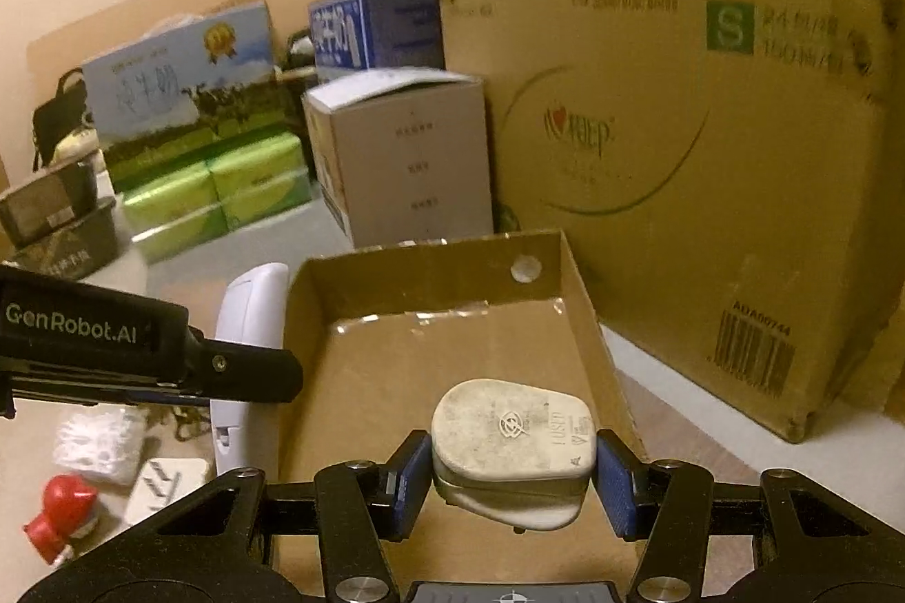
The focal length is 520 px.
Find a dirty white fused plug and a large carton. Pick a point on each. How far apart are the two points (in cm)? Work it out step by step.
Dirty white fused plug: pixel (515, 448), depth ~ 12.4 cm
Large carton: pixel (722, 100), depth ~ 24.0 cm
Difference across the image ~ 18.4 cm
Depth difference = 24.0 - 12.4 = 11.6 cm
Distance = sqrt(difference across the image**2 + depth difference**2) = sqrt(18.4**2 + 11.6**2) = 21.8 cm
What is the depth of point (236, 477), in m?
0.082
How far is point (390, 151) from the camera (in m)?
0.390
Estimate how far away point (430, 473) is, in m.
0.125
